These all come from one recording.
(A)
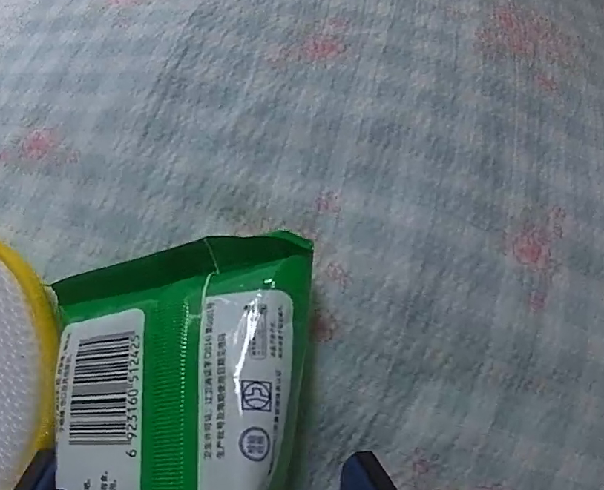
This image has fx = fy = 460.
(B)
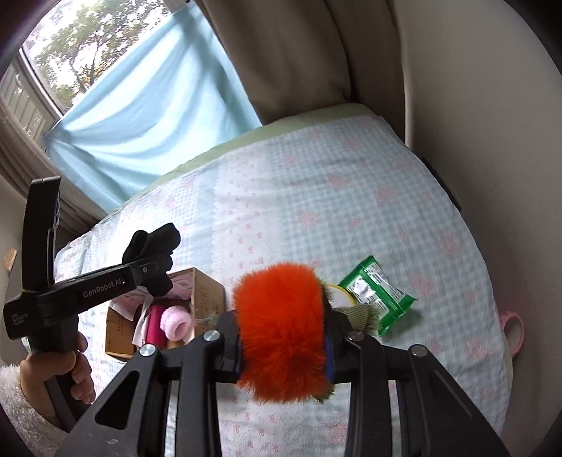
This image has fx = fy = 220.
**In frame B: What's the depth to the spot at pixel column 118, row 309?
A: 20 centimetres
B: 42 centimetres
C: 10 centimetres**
B

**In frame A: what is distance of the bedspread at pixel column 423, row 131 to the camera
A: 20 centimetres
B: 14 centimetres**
B

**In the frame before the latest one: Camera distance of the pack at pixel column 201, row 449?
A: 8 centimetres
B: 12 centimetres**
A

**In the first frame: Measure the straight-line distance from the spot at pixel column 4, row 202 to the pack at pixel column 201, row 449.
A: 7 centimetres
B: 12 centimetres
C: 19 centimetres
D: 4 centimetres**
B

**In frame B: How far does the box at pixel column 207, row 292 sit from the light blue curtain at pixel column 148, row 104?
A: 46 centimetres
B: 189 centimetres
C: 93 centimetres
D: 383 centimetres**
C

